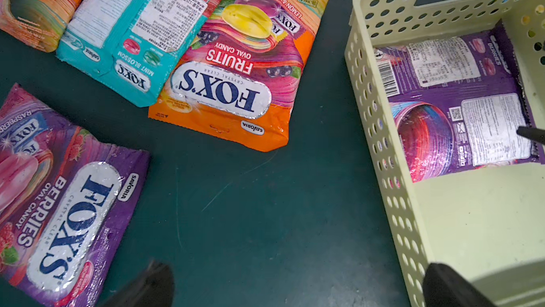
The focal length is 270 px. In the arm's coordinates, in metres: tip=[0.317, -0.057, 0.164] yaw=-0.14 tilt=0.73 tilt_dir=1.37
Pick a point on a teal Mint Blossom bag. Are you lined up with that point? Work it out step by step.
Teal Mint Blossom bag: at (135, 18)
Where the gripper would land if lowered vertically: (290, 232)
Gap right in the picture ≈ -0.148 m
Gap up in the picture ≈ 0.183 m
Picture right, in the arm's axes = (cos(yaw), sin(yaw)) = (cos(-0.14), sin(-0.14)) = (0.990, -0.140)
Picture up, in the arm's axes = (-sin(yaw), cos(yaw)) = (0.140, 0.990)
Move = gap right × picture right + gap up × picture up = -0.148 × (0.990, -0.140) + 0.183 × (0.140, 0.990) = (-0.121, 0.202) m
Target = tip + move = (0.317, -0.057) + (-0.121, 0.202) = (0.196, 0.145) m
Distance to move = √((-0.121)² + 0.202²) = 0.235 m
Lined up (within 0.02 m)? 0.235 ≥ 0.02, so no
